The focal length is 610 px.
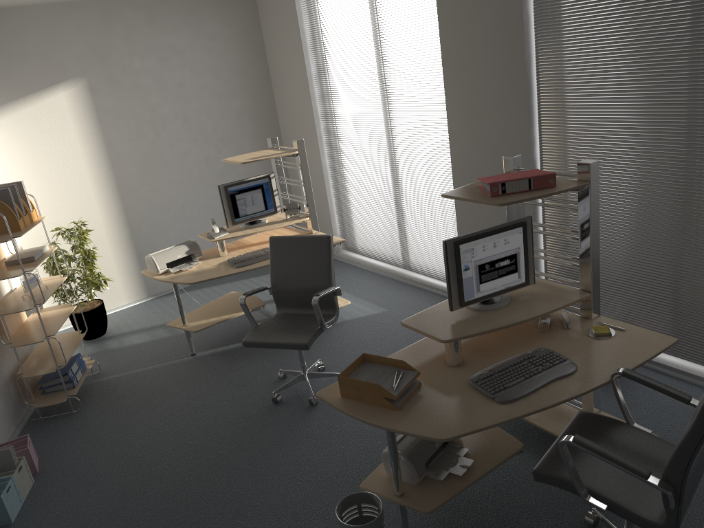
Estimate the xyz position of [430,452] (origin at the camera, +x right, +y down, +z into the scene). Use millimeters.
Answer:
(379, 906, 2938)

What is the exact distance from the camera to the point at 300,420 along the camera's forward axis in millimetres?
4012

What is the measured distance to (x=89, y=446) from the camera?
13.4ft

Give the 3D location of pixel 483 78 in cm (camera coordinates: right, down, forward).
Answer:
(95, -134, 438)

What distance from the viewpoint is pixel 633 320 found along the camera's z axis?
408cm

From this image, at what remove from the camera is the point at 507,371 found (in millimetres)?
2794

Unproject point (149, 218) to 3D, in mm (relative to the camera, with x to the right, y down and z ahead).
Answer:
(-2133, -482, 6423)

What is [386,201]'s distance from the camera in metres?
5.95

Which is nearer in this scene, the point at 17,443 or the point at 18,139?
the point at 17,443

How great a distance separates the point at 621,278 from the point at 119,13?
508 cm

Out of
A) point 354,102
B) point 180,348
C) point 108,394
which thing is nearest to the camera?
point 108,394

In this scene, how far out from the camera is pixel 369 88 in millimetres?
5602

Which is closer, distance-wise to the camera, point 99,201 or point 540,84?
point 540,84

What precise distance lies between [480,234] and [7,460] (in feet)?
10.1

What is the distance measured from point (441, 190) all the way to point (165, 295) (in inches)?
129

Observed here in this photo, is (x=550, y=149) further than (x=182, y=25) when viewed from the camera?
No

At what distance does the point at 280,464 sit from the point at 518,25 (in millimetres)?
3170

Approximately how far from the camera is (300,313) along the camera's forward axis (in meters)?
4.40

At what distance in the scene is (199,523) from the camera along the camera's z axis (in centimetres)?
325

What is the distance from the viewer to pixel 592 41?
3691 millimetres

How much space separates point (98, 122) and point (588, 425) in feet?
17.2

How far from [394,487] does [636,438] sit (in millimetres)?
1077

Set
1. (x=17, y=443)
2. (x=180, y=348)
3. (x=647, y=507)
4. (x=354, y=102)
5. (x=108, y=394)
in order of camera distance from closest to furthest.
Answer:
(x=647, y=507) < (x=17, y=443) < (x=108, y=394) < (x=180, y=348) < (x=354, y=102)
